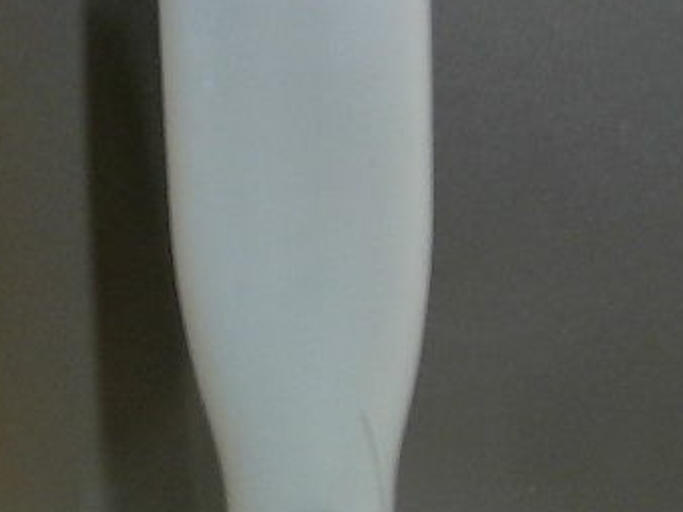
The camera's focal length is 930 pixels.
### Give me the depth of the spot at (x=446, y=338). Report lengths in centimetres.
The spot at (x=446, y=338) lies at roughly 21 centimeters from the camera.

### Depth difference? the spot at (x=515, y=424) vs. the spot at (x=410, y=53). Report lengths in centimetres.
Along the optical axis, the spot at (x=515, y=424) is offset behind the spot at (x=410, y=53) by 8 centimeters.

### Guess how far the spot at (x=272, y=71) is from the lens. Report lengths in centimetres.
From where the picture was taken, the spot at (x=272, y=71) is about 12 centimeters away.

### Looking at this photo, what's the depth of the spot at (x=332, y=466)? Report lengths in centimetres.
In this image, the depth of the spot at (x=332, y=466) is roughly 12 centimeters.

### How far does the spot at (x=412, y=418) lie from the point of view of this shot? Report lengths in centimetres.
In this image, the depth of the spot at (x=412, y=418) is roughly 21 centimeters.

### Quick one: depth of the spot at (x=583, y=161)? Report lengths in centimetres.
The range from the camera to the spot at (x=583, y=161) is 21 centimeters.

